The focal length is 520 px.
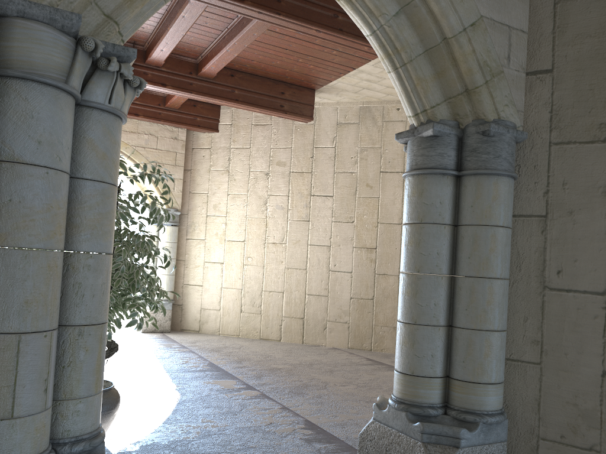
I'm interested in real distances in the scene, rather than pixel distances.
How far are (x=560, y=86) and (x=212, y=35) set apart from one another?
383cm

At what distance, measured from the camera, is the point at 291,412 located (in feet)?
12.4

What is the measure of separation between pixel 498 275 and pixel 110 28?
1.82 m

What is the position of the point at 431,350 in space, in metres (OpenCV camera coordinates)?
(0.58, 0.45, 2.37)

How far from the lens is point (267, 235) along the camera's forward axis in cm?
738

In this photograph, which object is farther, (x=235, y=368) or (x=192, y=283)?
(x=192, y=283)

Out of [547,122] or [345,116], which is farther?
[345,116]

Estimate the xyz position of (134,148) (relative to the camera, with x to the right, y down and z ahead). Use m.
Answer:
(-2.32, -1.42, 7.23)

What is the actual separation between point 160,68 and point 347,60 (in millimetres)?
2059

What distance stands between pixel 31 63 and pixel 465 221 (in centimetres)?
179

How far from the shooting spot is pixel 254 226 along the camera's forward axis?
7.44 metres

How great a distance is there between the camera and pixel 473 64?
2.28 meters

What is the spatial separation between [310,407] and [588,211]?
7.97 feet

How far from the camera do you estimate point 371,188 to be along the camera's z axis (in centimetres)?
700

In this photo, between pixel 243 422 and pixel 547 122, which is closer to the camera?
pixel 547 122

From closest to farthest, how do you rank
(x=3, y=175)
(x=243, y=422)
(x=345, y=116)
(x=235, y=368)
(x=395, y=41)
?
(x=3, y=175), (x=395, y=41), (x=243, y=422), (x=235, y=368), (x=345, y=116)

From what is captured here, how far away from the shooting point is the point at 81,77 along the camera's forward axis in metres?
1.60

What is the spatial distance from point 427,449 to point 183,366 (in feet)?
11.1

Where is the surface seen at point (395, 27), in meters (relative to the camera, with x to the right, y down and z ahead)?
(0.40, -0.97, 2.27)

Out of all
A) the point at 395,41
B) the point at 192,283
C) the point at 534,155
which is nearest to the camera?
the point at 395,41

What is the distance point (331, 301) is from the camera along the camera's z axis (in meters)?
7.08

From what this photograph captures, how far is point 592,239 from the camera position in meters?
2.31

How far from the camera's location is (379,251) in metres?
6.93
